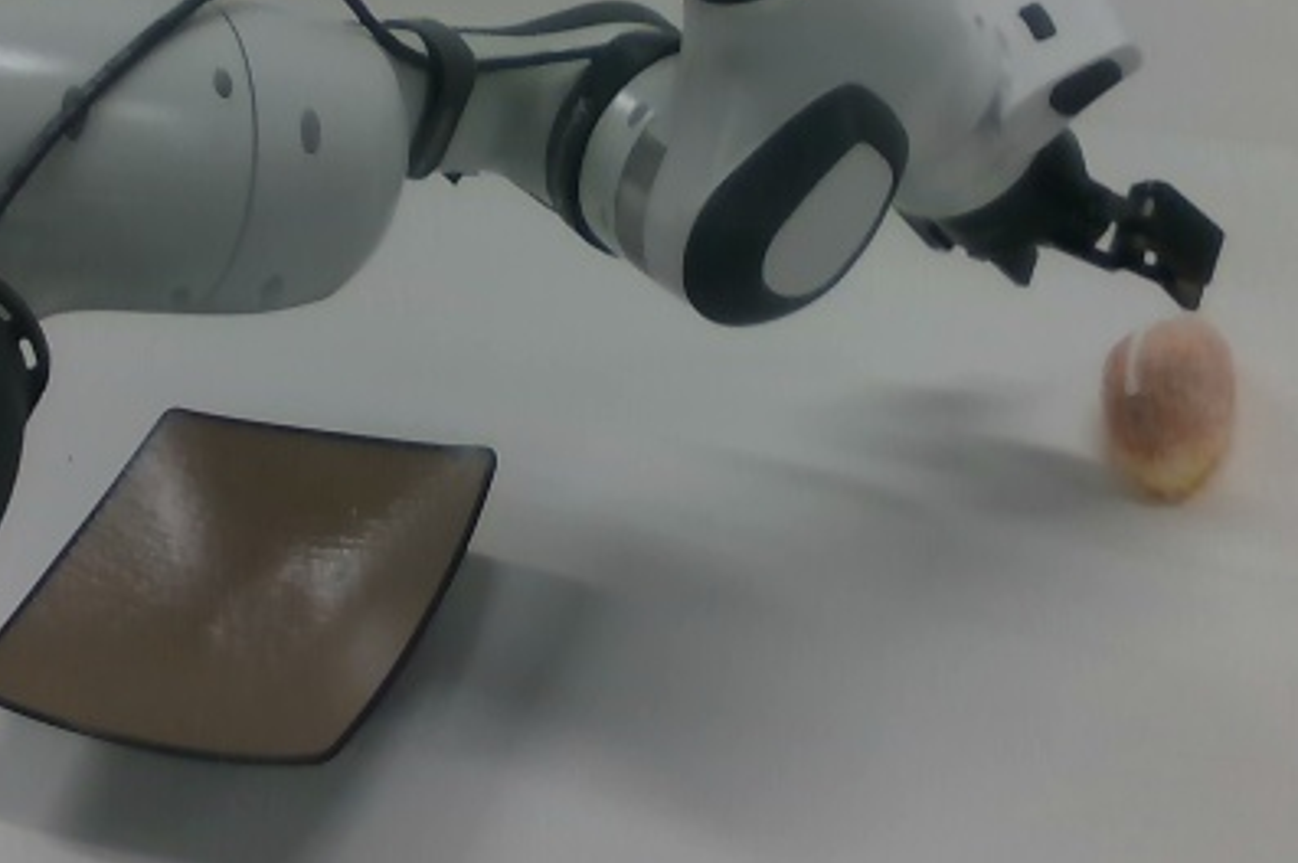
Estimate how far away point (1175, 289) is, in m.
0.955
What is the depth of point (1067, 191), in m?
0.898
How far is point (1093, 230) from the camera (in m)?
0.919
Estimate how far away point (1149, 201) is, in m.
0.898
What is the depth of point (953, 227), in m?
0.909
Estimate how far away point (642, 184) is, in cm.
80.1
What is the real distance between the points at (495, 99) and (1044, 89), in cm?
23.2
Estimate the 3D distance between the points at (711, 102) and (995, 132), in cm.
14.2
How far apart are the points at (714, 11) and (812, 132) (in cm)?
6.1
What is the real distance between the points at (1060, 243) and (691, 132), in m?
0.244
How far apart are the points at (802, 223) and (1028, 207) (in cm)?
15.9
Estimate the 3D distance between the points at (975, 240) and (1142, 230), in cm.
7.3
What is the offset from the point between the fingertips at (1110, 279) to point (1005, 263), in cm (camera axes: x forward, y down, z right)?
1.1, -0.8, -5.0
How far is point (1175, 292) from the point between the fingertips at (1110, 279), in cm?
5.6
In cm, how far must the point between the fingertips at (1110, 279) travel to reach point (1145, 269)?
7.2
